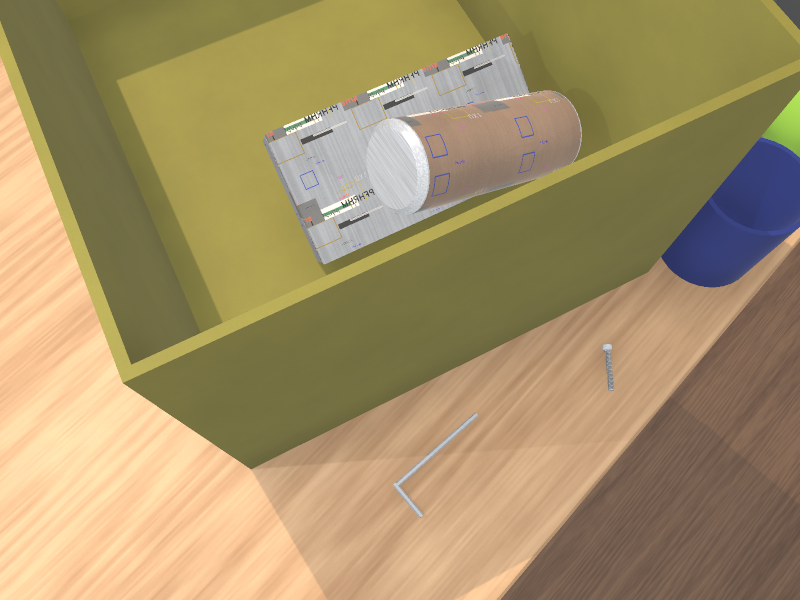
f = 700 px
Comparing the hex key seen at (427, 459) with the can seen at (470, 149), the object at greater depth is the hex key.
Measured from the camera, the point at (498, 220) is 0.27 m away.
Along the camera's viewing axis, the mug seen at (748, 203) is 0.49 m out.
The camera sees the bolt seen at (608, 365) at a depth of 0.46 m.
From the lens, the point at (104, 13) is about 0.57 m away.
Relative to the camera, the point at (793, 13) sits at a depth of 1.50 m.
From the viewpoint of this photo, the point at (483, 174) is 0.39 m away.
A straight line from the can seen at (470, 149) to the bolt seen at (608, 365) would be 0.18 m long.
